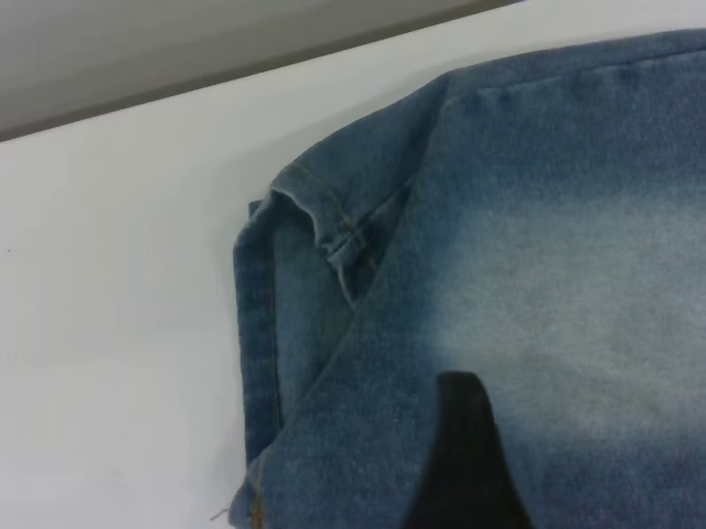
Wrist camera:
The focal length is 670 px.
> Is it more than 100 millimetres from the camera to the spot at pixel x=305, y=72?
Yes
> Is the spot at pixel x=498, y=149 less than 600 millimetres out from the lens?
Yes
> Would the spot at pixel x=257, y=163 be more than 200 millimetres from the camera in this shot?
Yes
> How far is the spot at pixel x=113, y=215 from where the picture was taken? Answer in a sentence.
It's 315 millimetres away.
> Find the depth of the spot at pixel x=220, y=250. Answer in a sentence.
The spot at pixel x=220, y=250 sits about 308 millimetres away.
